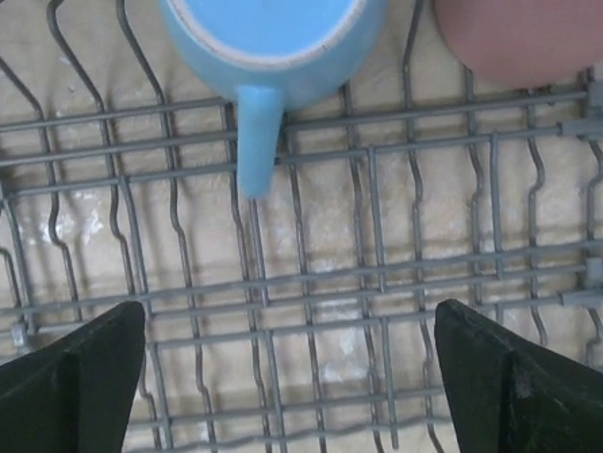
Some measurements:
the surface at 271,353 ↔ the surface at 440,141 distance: 5.3 inches
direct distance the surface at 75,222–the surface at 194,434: 5.1 inches
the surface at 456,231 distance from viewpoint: 10.6 inches
